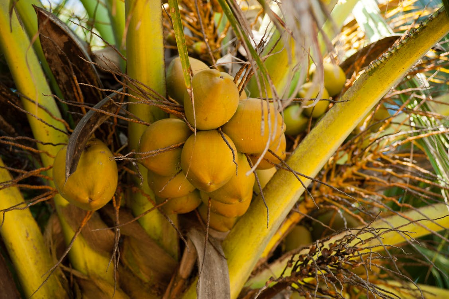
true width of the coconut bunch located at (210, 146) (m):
0.41
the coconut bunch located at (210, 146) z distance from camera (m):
1.62
